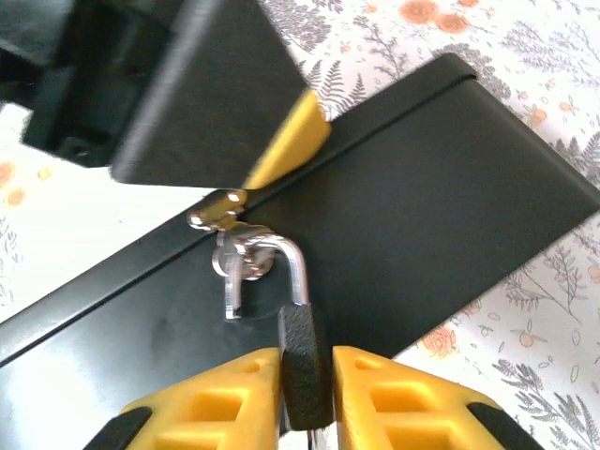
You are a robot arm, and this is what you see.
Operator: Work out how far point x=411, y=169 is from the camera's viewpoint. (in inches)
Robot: About 5.3 in
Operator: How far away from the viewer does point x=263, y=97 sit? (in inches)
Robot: About 3.7 in
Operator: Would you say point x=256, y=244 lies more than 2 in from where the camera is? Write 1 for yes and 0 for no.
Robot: 1
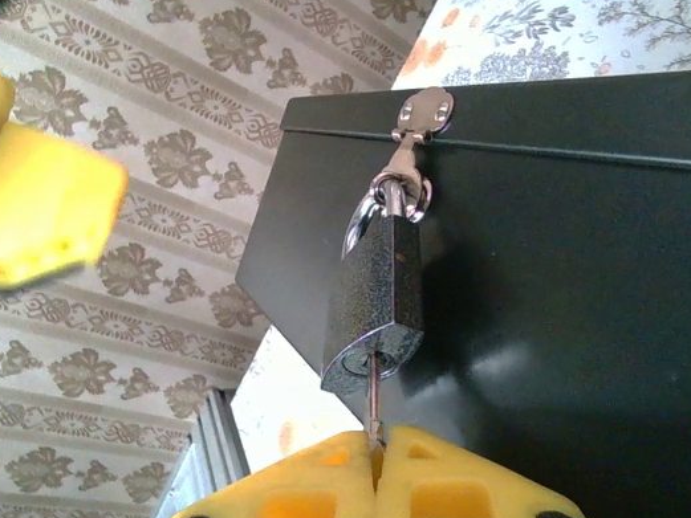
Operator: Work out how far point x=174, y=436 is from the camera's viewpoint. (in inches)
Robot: About 27.8 in
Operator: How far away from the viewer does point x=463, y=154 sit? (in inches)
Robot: About 5.2 in
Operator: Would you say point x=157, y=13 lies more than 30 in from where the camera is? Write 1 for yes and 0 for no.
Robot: 0
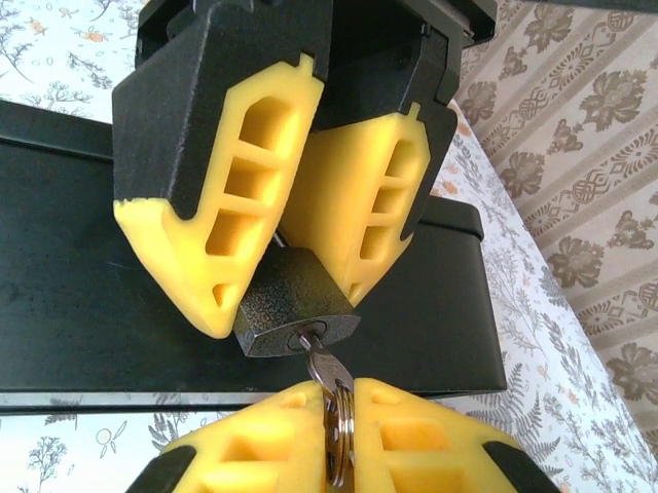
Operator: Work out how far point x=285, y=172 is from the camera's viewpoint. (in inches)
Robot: About 3.3 in
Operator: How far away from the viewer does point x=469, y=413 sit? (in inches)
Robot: About 13.9 in
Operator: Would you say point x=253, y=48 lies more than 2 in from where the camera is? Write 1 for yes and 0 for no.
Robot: 1
